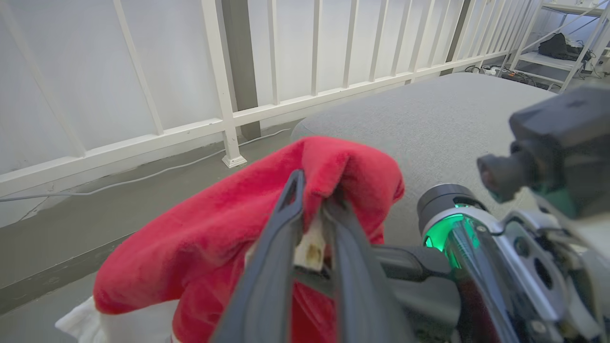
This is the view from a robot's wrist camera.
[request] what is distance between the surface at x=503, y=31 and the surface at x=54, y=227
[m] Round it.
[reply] roughly 3.23 m
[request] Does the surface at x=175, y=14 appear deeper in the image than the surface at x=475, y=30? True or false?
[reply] false
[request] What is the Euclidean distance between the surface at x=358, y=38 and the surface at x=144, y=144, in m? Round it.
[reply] roughly 0.98 m
